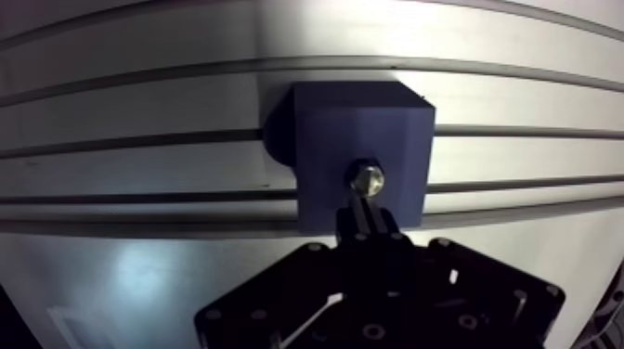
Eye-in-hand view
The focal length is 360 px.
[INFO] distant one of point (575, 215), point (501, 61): point (575, 215)
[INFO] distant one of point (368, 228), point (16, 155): point (16, 155)
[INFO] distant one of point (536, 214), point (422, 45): point (536, 214)
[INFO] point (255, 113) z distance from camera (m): 0.246
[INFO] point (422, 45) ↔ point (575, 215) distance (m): 0.240
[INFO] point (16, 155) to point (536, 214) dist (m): 0.492
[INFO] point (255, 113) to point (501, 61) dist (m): 0.189
